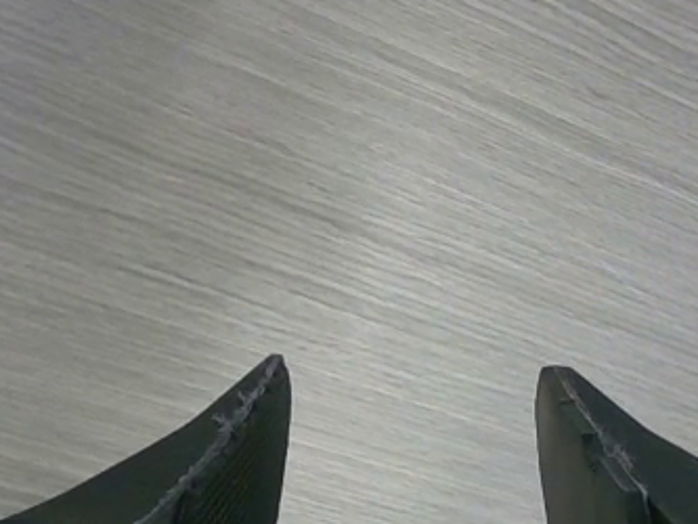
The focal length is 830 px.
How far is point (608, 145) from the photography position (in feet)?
1.065

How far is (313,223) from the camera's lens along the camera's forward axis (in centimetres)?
31.9

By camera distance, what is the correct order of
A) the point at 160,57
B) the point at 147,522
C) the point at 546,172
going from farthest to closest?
the point at 546,172 > the point at 160,57 > the point at 147,522

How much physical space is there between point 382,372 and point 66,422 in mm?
122

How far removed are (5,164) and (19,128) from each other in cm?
1.4

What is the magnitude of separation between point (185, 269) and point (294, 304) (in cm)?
4.3

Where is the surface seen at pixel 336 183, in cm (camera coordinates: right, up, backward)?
(-0.4, 3.0, -31.7)

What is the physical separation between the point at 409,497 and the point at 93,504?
0.270 metres

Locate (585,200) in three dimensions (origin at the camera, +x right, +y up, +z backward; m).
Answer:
(0.096, 0.025, -0.327)

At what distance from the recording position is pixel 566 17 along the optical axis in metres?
0.315

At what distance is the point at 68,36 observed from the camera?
0.984 ft

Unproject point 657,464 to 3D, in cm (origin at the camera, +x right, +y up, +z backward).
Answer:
(3.5, -2.3, -9.1)

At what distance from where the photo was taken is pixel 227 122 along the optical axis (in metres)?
0.310

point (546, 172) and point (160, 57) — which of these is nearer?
point (160, 57)

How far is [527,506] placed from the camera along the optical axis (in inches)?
13.67

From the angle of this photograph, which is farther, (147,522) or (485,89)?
(485,89)

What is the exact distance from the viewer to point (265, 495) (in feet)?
0.414

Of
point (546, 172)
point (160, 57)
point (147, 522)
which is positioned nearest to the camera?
point (147, 522)

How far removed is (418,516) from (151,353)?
12.8 cm

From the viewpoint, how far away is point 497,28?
0.313m

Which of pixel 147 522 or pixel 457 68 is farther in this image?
pixel 457 68

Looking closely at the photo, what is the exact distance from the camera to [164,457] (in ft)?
0.330

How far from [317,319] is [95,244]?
8.6cm
